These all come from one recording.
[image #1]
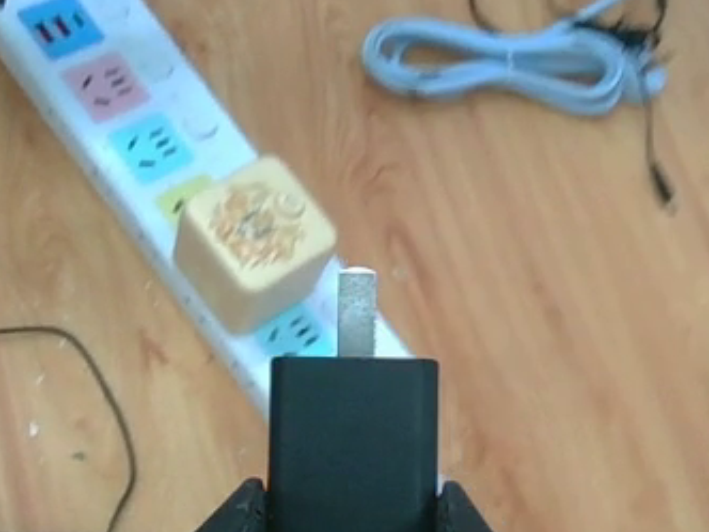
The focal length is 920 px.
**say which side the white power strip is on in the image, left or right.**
left

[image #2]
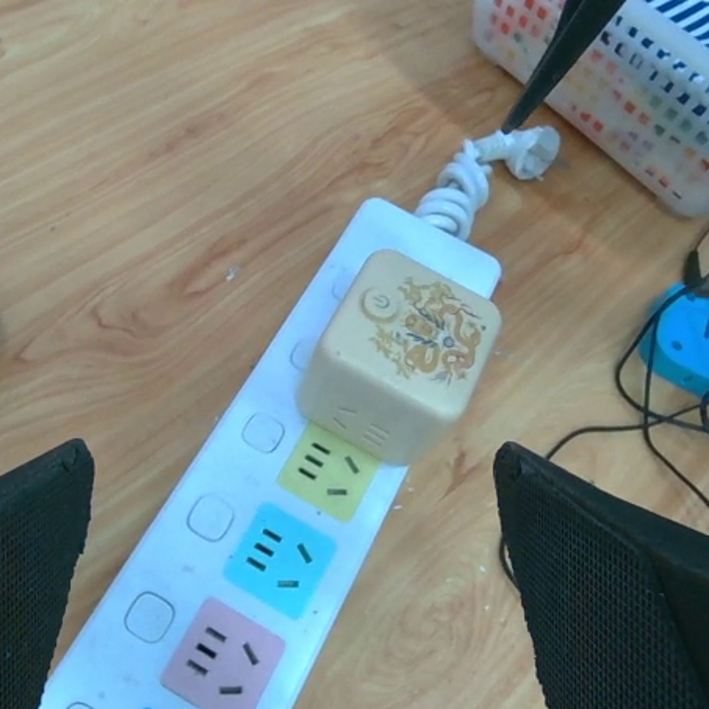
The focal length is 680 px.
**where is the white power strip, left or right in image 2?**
left

